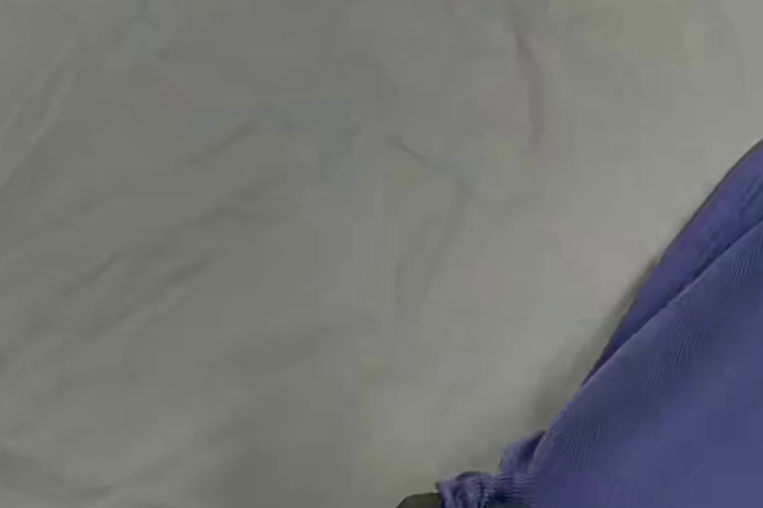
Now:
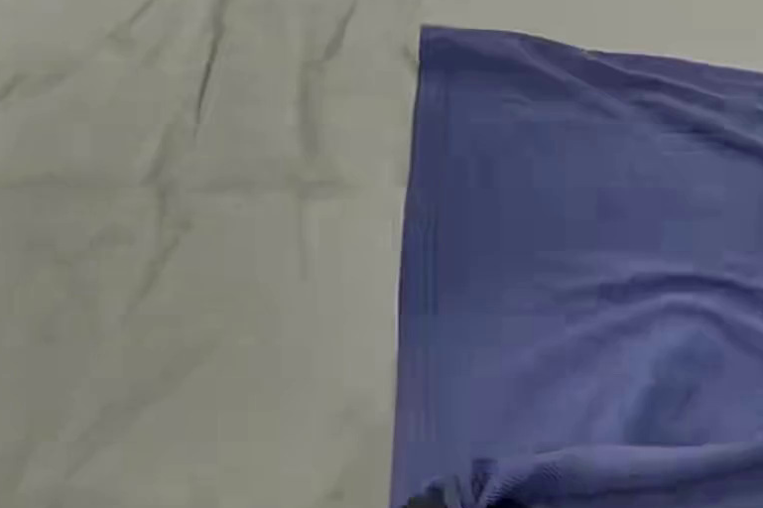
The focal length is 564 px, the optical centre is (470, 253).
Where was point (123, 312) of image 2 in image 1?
out of view
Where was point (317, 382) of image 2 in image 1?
[448, 25]
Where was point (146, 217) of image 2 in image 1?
out of view
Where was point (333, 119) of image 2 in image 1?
out of view
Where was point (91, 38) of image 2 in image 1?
out of view
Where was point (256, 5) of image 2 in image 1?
out of view
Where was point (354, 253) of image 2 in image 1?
out of view
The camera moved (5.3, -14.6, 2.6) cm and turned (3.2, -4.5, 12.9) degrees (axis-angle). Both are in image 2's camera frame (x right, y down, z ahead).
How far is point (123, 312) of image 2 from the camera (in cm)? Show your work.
Same point in image 1: out of view, so can't triangulate
Estimated depth ≈ 24.0 cm
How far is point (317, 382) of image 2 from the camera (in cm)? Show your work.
Same point in image 1: (448, 25)
Lens distortion: too large to triangulate
Estimated depth ≈ 23.2 cm
